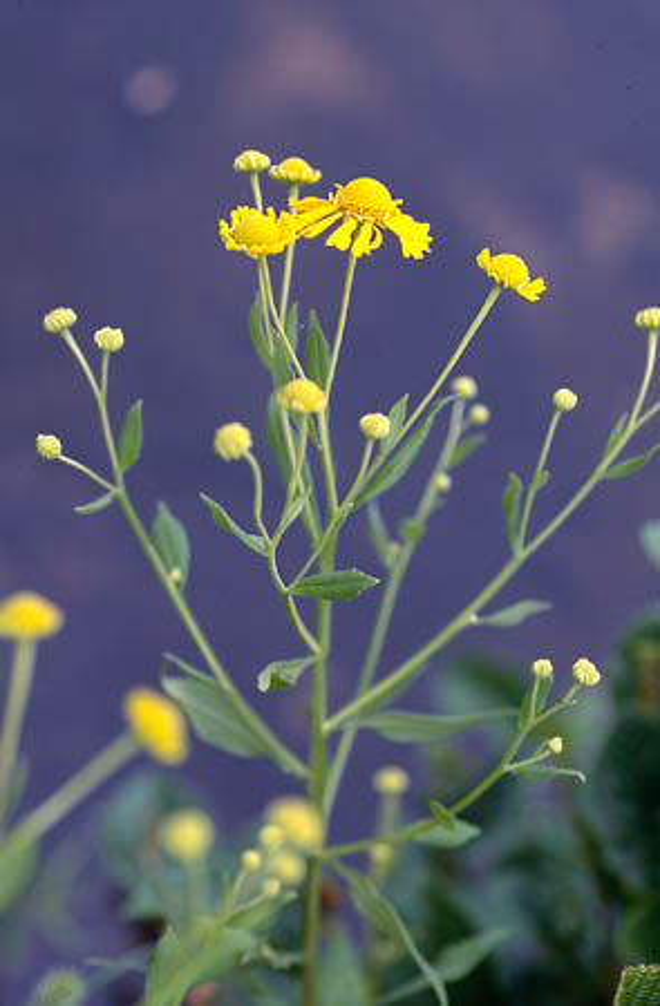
Depth estimate for the leaf seen at (x=426, y=725), please.
44.1 cm
